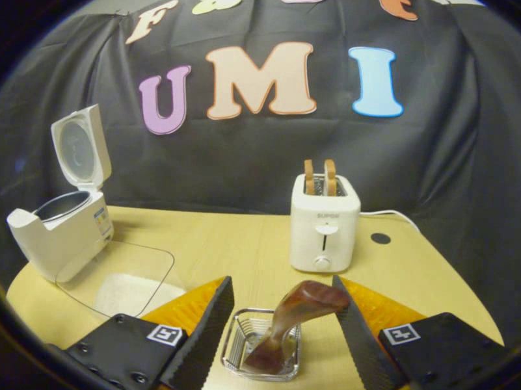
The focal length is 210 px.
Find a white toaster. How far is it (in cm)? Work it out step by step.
Location: (323, 221)
Opposite edges: (291, 221), (356, 224)
Size in the image = sqrt((356 - 291)^2 + (224 - 221)^2) = 65 px
True size ≈ 11.0 cm
Depth = focal length * true size / size in the image = 210 * 11.0 / 65 = 35.5 cm
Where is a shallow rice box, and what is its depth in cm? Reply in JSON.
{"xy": [129, 292], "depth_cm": 27.0}
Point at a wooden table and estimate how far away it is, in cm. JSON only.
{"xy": [233, 244], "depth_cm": 47.5}
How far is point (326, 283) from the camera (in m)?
0.346
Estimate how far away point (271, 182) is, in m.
0.676
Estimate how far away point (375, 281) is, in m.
0.332
